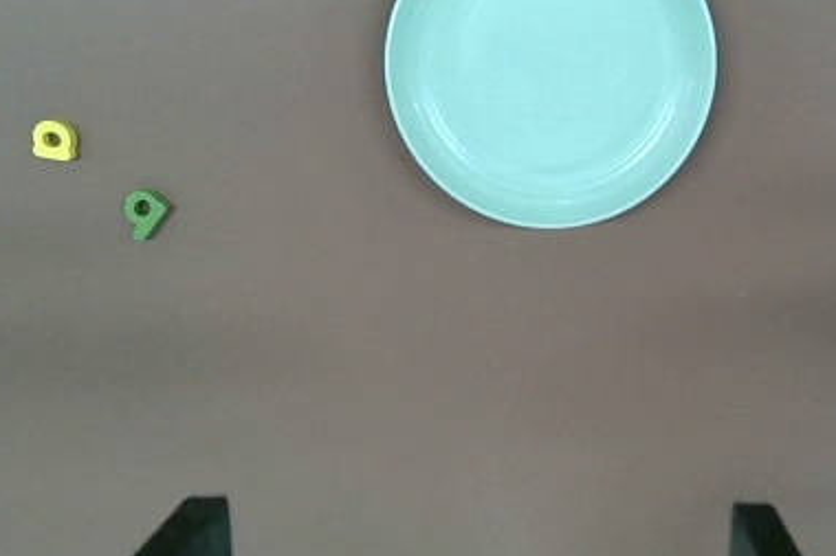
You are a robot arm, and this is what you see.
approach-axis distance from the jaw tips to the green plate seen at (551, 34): 38 cm
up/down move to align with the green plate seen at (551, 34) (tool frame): up 13 cm
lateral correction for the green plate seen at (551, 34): right
